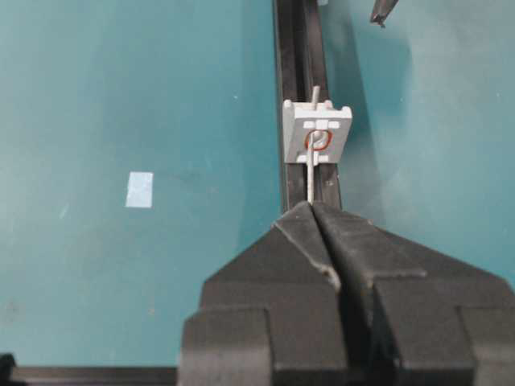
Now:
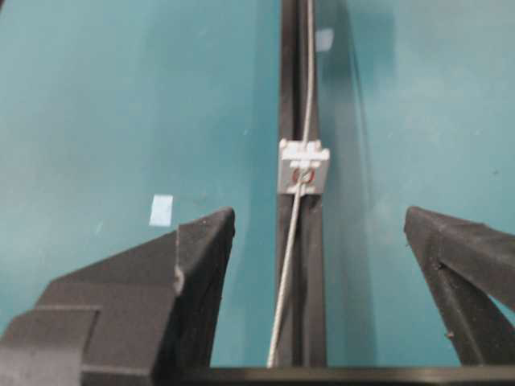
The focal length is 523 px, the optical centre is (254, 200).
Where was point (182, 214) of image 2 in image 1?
[163, 193]
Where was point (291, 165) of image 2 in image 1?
[305, 126]
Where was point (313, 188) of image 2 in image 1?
[327, 156]
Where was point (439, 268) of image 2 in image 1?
on the gripper
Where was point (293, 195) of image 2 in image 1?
[304, 164]
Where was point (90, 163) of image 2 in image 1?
[51, 136]
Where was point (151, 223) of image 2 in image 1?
[128, 204]
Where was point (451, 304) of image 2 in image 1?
on the gripper
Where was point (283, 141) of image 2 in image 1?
[287, 102]
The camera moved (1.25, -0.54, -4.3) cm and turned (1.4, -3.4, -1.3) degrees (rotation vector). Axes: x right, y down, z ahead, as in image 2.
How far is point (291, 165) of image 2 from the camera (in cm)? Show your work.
In image 1: (305, 126)
Lens distortion: small
Corrected for the turn = (305, 126) rotated by (-1.4, 3.4, 1.3) degrees = (338, 140)
Shift in x = 338 - 291 = 47 px
Pixels from centre = 338 - 254 = 84 px
Depth = (focal length * move right - pixels from centre * move ahead) / shift = (523 * 1.25 - 84 * (-4.3)) / 47 = (653.75 - (-361.2)) / 47 = 1014.95 / 47 = 21.6 cm
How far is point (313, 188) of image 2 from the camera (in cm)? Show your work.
In image 1: (327, 156)
Lens distortion: small
Corrected for the turn = (327, 156) rotated by (-1.4, 3.4, 1.3) degrees = (360, 171)
Shift in x = 360 - 313 = 47 px
Pixels from centre = 360 - 254 = 106 px
Depth = (focal length * move right - pixels from centre * move ahead) / shift = (523 * 1.25 - 106 * (-4.3)) / 47 = (653.75 - (-455.8)) / 47 = 1109.55 / 47 = 23.6 cm
